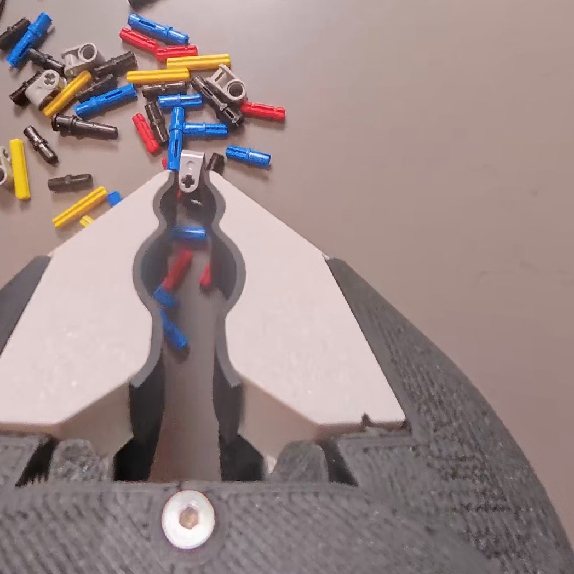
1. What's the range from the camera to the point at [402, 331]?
88 millimeters.
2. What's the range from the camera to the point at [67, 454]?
58 millimeters.
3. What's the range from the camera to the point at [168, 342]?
158 millimeters.
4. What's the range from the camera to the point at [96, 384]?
67 millimeters.
